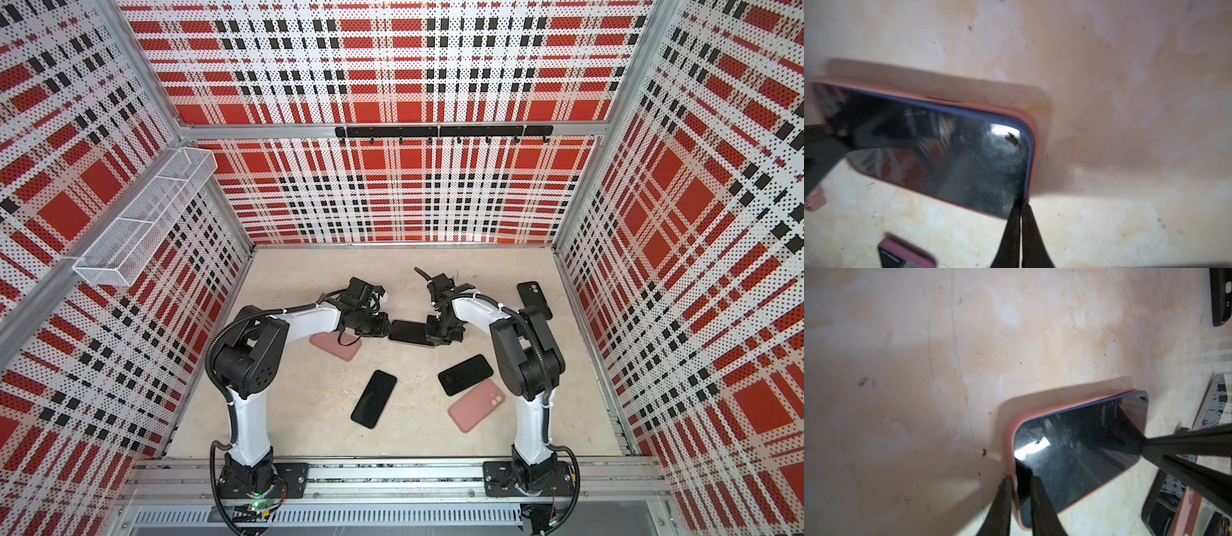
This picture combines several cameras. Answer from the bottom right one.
How much more must the gripper move forward for its fingers to be level with the pink phone case at (1009,439)? Give it in inches.
Answer:
About 0.3 in.
Is the arm lined up on the pink phone case at (1009,439), give or take 1.6 in? Answer yes or no.
Answer:
Yes
